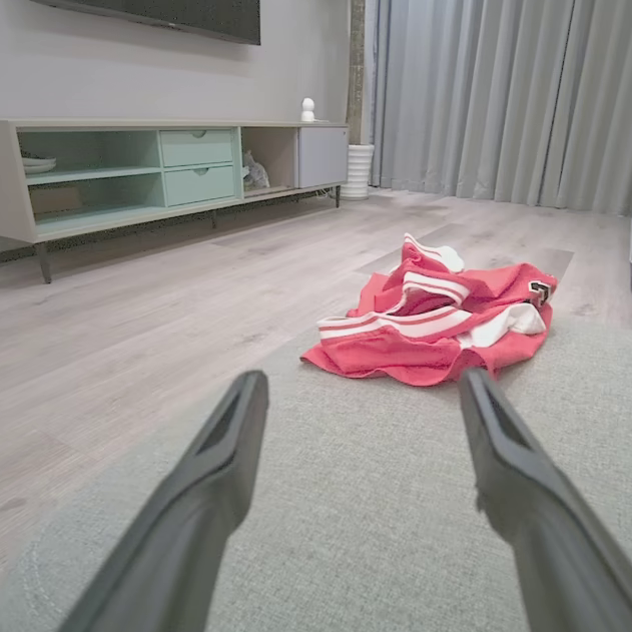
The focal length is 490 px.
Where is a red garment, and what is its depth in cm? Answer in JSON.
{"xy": [447, 318], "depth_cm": 40.2}
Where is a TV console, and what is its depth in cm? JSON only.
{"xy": [144, 170], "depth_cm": 187.6}
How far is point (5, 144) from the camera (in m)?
1.42
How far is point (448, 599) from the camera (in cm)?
21.3
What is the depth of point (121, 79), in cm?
202.2
